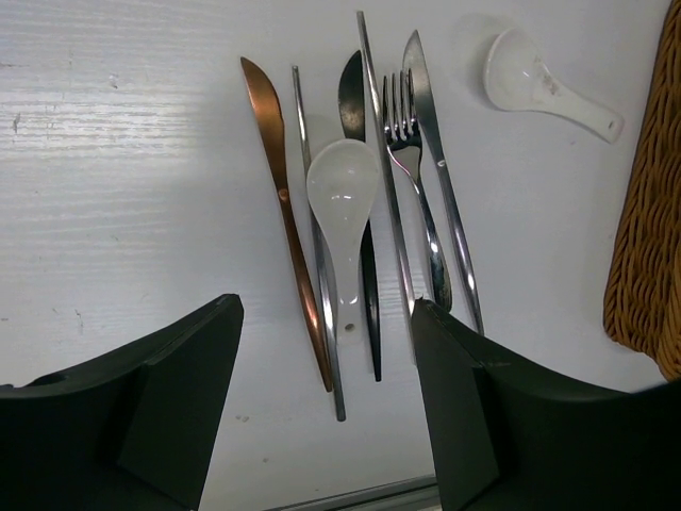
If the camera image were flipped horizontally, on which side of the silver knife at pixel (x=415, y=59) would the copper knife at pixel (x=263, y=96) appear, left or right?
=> right
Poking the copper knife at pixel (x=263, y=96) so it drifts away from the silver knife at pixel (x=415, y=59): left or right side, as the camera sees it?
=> right
